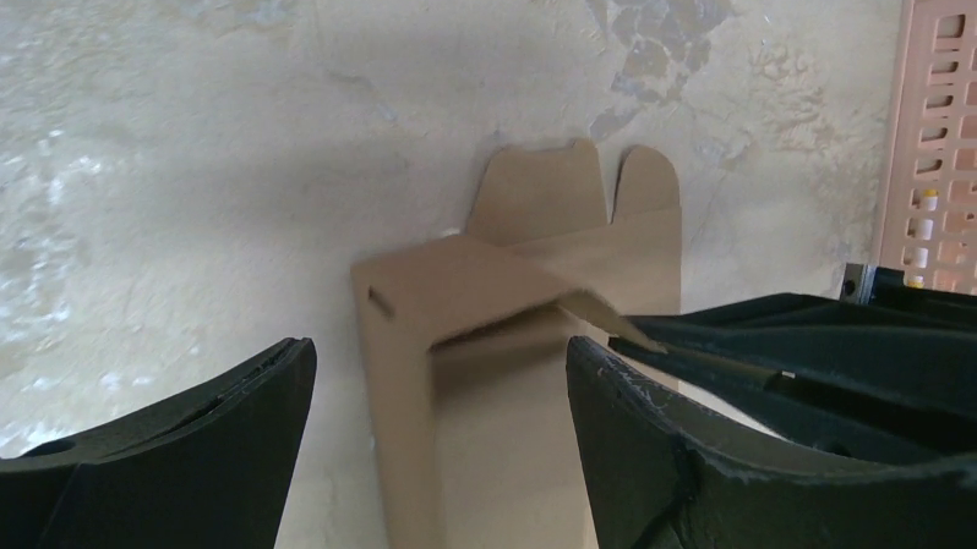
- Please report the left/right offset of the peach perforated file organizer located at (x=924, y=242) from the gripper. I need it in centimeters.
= right 32.9
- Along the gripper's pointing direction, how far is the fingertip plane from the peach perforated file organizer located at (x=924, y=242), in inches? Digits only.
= 6.8
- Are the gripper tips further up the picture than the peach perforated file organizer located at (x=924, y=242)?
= no
